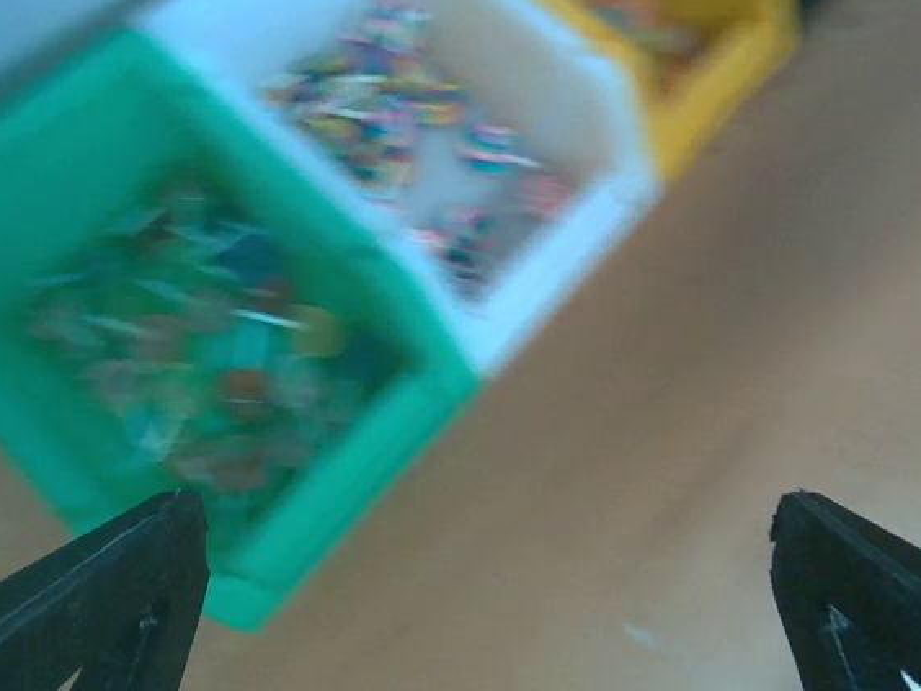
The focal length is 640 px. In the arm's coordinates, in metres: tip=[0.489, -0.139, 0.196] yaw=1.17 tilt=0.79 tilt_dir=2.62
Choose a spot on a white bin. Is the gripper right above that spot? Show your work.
White bin: pixel (280, 4)
Going straight down, the gripper lands at: (434, 534)
Error right in the image ≈ -0.077 m
Error up in the image ≈ 0.216 m
Image right, in the arm's axes = (cos(yaw), sin(yaw)) = (cos(1.17), sin(1.17)) = (0.390, 0.921)
Image up, in the arm's axes = (-sin(yaw), cos(yaw)) = (-0.921, 0.390)
Move = error right × image right + error up × image up = -0.077 × (0.390, 0.921) + 0.216 × (-0.921, 0.390) = (-0.229, 0.013) m
New position = tip + move = (0.489, -0.139) + (-0.229, 0.013) = (0.260, -0.126) m
Length of the move = √((-0.229)² + 0.013²) = 0.229 m
Lined up (within 0.02 m)? 0.229 ≥ 0.02, so no
